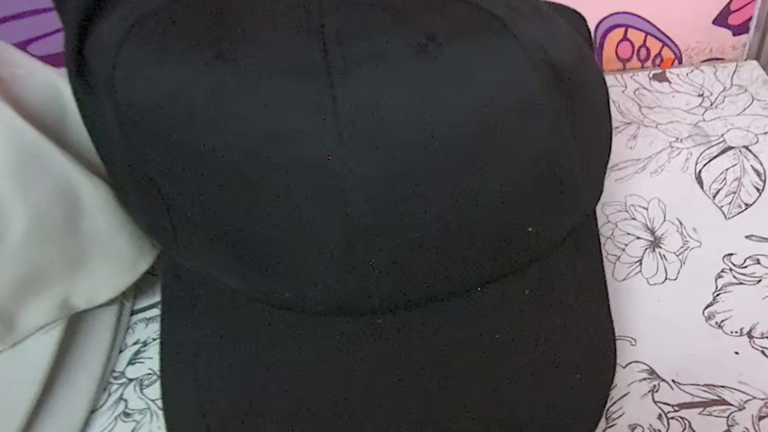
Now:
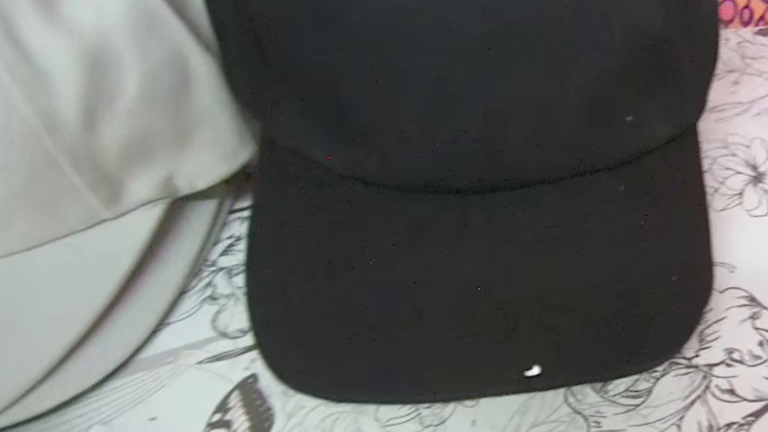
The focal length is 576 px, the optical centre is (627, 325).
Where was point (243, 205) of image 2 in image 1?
[146, 304]
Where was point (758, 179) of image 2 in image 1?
[655, 244]
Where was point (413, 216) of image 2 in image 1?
[329, 340]
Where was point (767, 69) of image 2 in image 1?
[663, 120]
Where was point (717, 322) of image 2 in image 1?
[621, 398]
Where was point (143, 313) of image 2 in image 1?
out of view
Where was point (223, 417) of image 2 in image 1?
out of view
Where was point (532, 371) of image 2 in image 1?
out of view
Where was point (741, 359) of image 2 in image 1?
out of view
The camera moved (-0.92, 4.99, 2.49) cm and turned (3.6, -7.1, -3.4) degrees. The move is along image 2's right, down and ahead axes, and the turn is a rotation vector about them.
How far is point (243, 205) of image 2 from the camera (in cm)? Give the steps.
In image 1: (146, 304)
Lens distortion: small, but non-square pixels can throw off triangulation
Depth ≈ 27.9 cm
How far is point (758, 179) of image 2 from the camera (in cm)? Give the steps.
In image 1: (655, 244)
Lens distortion: small, but non-square pixels can throw off triangulation
Depth ≈ 29.6 cm
